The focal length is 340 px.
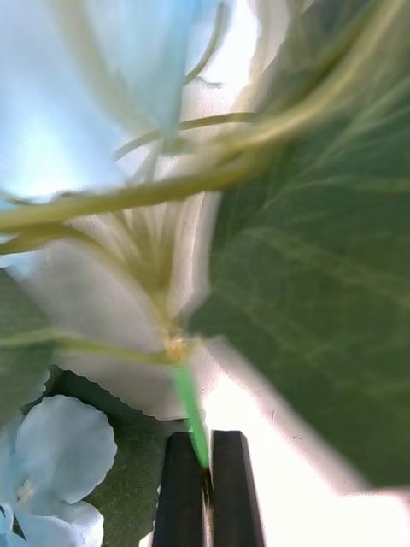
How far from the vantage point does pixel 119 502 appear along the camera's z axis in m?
0.12

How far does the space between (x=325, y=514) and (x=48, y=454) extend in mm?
101

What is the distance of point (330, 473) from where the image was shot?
11.9 cm

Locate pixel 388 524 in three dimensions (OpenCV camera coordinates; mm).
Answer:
(69, 92, 122)

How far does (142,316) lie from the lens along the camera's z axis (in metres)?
0.11

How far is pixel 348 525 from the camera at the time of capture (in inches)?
4.82

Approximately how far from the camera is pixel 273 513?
0.12m

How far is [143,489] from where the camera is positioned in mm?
119

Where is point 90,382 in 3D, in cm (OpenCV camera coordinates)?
(-3.7, 3.7, 11.4)

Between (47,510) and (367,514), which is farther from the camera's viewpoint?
(367,514)

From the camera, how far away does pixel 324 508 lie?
0.398ft

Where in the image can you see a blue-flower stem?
[190, 414]

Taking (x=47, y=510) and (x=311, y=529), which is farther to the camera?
(x=311, y=529)

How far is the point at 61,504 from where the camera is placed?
0.11 m

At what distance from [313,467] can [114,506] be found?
0.237 feet

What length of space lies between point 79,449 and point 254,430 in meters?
0.06

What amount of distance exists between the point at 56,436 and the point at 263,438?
70mm
